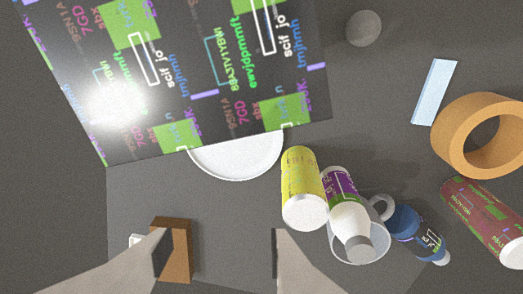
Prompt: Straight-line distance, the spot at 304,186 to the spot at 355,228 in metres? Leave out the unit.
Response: 0.076

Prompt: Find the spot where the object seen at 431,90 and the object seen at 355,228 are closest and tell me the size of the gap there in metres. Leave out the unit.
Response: 0.114

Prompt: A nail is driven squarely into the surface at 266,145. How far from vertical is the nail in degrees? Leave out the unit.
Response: 1

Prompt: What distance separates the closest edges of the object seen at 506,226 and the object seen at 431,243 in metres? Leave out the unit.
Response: 0.039

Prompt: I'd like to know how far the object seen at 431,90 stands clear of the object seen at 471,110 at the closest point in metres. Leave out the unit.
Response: 0.006

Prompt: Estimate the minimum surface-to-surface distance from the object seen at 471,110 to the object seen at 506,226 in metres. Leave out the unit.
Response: 0.021

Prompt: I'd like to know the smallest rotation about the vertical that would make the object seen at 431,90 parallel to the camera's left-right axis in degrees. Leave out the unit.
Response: 84

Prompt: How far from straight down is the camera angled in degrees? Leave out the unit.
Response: 25

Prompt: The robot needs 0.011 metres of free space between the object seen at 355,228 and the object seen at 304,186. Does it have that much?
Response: yes

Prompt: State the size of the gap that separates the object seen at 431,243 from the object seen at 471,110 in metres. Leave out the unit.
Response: 0.084

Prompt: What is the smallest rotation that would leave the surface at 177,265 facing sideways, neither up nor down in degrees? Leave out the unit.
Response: 90

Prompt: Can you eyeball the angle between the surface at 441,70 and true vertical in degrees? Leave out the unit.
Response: 90

